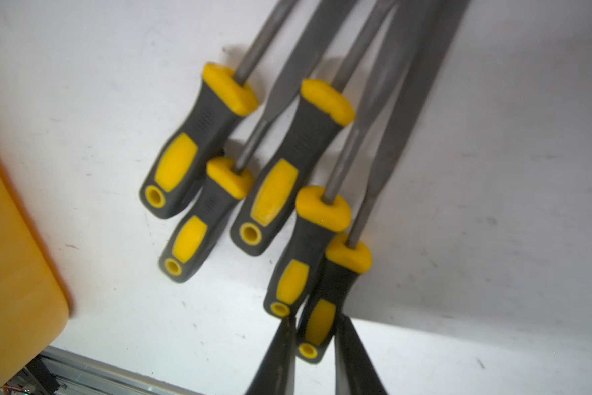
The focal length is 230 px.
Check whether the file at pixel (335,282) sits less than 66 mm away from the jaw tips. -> Yes.
